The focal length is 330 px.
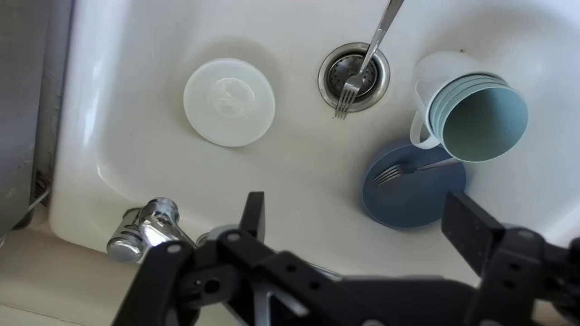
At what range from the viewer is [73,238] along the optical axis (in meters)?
0.436

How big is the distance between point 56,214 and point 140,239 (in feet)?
0.411

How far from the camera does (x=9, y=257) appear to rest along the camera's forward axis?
416 mm

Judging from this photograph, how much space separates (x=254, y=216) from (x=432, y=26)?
461 millimetres

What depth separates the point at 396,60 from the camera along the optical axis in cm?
50.9

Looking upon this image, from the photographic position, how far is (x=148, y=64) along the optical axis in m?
0.449

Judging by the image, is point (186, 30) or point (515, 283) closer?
point (515, 283)

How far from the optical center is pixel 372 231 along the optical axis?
0.579 meters

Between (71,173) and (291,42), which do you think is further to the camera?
(291,42)

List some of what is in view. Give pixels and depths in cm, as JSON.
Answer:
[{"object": "sink", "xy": [82, 195], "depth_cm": 40.2}, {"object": "spout", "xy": [158, 224], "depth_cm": 23.4}, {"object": "white dish", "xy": [229, 102], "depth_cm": 50.7}]

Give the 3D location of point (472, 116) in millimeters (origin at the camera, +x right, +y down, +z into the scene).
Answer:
(230, -61, 423)

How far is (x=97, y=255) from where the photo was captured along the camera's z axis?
18.12 inches

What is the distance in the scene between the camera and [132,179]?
0.411m

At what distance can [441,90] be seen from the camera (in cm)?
38.1

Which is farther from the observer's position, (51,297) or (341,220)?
(341,220)

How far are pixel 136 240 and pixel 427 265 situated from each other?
0.442 m

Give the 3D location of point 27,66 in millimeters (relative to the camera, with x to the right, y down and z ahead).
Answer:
(-219, -82, 276)

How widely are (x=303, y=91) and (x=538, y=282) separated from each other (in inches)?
18.68
